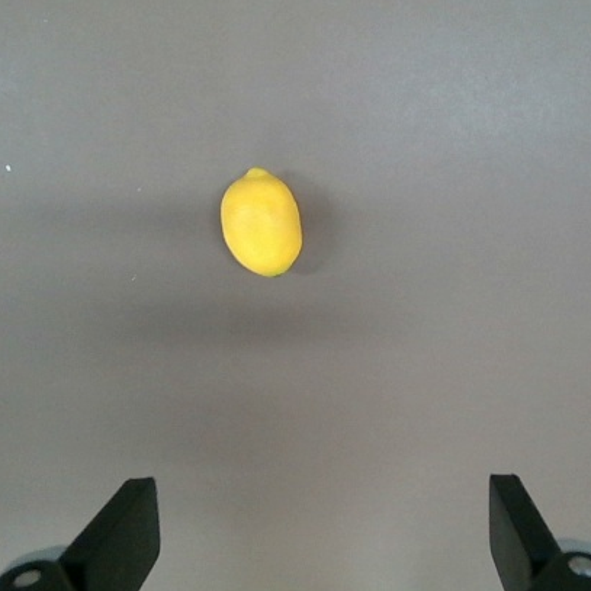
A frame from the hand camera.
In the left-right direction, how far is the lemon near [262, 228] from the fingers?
left by 2.6 in

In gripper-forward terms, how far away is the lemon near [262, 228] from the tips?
11.7 in

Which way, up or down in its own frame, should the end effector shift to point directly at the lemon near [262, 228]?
up

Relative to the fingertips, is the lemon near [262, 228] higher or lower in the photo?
higher

